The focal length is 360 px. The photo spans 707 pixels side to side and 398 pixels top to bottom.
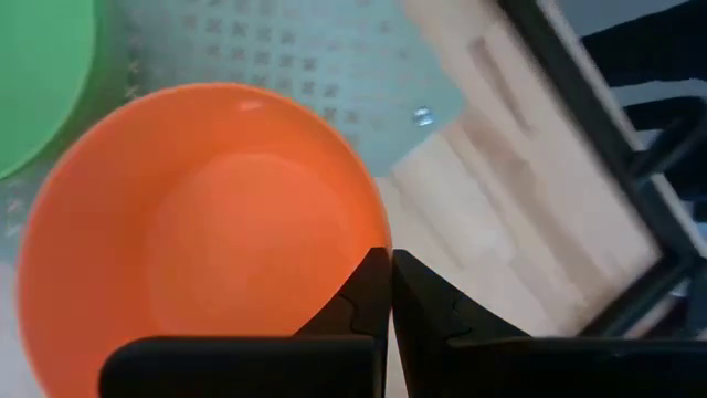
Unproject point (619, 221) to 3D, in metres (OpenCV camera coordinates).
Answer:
(0.257, 0.018, 0.347)

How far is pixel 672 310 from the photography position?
1.158 ft

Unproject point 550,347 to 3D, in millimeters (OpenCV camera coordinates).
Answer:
(20, 15, 36)

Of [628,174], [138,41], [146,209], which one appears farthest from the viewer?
[628,174]

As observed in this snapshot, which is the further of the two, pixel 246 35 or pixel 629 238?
pixel 629 238

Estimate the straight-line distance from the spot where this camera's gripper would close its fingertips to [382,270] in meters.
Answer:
0.020

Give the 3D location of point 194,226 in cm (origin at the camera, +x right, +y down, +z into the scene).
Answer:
(-6.3, 0.9, 14.3)

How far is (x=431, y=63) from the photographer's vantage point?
31.4cm

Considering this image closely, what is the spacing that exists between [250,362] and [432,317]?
0.128ft

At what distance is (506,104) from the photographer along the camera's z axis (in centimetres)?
32.5

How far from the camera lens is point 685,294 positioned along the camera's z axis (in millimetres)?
349

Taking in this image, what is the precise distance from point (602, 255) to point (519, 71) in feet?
0.639

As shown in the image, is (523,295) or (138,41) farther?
(523,295)

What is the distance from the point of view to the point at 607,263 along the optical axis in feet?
1.145

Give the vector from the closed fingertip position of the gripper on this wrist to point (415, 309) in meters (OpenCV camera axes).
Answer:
(0.002, 0.003, -0.034)

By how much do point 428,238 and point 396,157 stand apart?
0.078 metres

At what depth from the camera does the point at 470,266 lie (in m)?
0.332

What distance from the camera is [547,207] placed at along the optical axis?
338 mm

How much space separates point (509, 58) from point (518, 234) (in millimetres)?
161

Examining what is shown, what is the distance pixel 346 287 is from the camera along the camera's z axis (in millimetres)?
79

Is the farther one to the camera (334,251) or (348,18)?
(348,18)

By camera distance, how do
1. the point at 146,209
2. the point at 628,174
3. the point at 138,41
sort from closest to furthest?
the point at 146,209 → the point at 138,41 → the point at 628,174

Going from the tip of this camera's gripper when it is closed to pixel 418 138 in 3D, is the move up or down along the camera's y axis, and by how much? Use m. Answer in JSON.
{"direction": "up", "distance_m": 0.075}

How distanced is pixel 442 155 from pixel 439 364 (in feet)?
0.903

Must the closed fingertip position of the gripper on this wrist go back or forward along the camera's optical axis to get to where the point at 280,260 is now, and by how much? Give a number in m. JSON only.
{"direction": "forward", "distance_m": 0.036}

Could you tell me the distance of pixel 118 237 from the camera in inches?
5.29

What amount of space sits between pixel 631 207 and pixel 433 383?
38.0 centimetres
